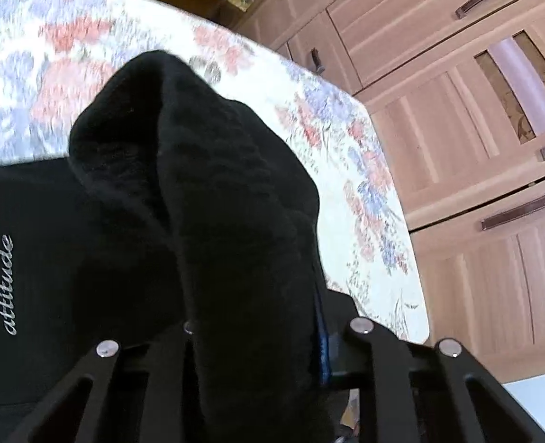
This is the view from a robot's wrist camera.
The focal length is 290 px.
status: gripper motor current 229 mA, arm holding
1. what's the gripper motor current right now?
229 mA
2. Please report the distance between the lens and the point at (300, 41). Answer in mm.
It's about 888 mm away.
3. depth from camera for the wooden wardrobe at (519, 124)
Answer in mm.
Around 418 mm.
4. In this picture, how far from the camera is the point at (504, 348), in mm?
423 mm.
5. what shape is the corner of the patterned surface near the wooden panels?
it's rounded, curving smoothly instead of coming to a sharp point.
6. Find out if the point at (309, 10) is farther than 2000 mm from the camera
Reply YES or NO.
NO.
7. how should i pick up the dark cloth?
pinch a raised fold and lift gently
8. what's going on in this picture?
a black gripper is up close to some bunched-up dark fabric on a flower-patterned surface, with wooden furniture off to the side.
